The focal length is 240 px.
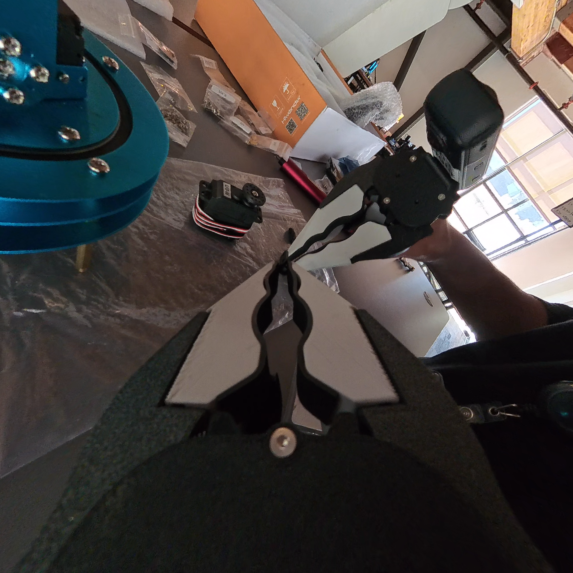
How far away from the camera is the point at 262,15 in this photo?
331mm

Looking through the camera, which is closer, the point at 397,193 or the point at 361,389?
the point at 361,389

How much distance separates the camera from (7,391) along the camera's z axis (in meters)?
0.10

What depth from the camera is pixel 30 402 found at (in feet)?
0.33

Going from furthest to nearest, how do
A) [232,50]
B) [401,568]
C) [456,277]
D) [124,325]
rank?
[232,50] > [456,277] > [124,325] > [401,568]

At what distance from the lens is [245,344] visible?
8.0 cm

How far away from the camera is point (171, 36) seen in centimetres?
31.7

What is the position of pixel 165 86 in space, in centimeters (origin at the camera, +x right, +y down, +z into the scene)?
(-12.9, -21.3, 25.5)

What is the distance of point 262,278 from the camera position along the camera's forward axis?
0.380ft

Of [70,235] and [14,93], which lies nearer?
[14,93]

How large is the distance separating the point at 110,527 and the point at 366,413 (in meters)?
0.06

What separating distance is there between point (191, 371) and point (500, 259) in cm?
610.4

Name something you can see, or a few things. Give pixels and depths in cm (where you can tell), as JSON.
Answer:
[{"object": "black servo", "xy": [229, 210], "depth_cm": 19.3}, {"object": "clear plastic sheet", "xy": [124, 294]}, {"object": "orange box", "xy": [263, 71], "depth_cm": 35.5}, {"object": "red cylinder", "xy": [300, 178], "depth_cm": 34.4}]

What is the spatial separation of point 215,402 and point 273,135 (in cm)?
41.0

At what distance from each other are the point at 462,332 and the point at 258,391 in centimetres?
389.7

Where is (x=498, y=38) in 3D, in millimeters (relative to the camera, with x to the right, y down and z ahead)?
(3719, -4358, 4222)

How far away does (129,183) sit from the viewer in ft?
0.31

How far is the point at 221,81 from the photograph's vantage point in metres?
0.35
